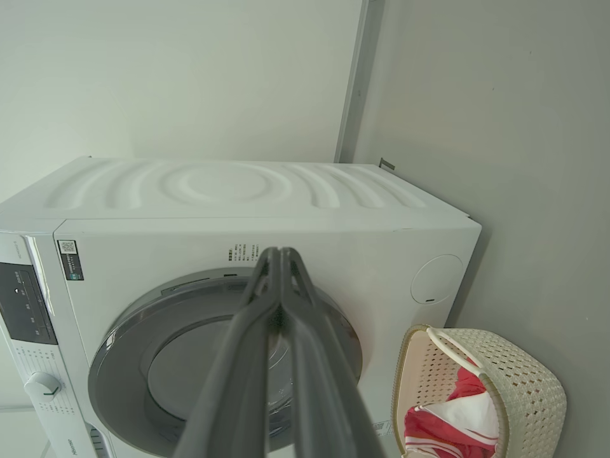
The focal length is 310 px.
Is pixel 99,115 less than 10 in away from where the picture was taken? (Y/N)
N
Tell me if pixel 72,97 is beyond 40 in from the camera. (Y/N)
N
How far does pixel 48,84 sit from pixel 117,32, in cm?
20 cm
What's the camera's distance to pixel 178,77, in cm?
69 cm
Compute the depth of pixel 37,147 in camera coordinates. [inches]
27 in
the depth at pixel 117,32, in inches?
24 in
